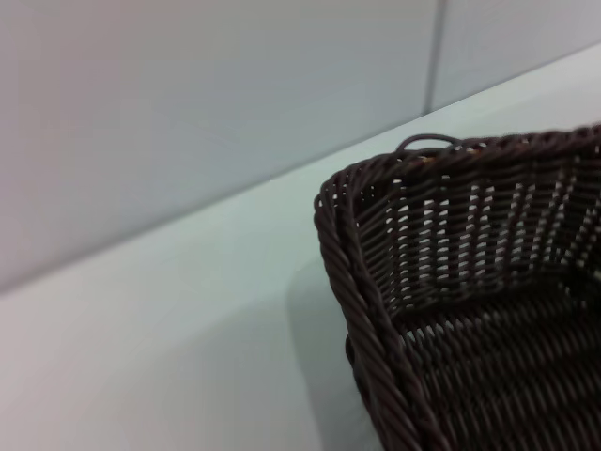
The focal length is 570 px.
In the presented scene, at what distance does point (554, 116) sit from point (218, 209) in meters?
0.302

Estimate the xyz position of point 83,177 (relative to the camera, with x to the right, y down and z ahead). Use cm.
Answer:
(-14.3, -3.5, 39.1)

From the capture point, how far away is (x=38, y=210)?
39.7 cm

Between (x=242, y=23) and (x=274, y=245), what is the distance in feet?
0.546

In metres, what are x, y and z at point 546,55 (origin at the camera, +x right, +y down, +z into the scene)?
(0.241, -0.165, 0.554)

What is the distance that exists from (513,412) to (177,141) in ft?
0.910

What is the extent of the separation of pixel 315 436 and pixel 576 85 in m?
0.404

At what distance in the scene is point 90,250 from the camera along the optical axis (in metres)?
0.449

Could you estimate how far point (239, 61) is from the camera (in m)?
0.385

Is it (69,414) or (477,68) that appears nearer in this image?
(69,414)

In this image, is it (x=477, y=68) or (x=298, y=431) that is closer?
(x=298, y=431)

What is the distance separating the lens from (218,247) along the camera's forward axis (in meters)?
0.448

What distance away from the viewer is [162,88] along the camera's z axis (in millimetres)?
368

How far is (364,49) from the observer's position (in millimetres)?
442

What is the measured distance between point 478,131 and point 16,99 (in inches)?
14.19

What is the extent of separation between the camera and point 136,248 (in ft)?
1.499

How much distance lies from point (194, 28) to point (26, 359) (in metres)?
0.247

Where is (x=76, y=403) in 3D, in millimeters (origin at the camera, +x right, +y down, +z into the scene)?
(-138, 111, 366)

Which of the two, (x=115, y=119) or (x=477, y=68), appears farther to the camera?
(x=477, y=68)

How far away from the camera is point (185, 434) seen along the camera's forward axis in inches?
13.59

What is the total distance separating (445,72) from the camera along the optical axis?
50.4 centimetres
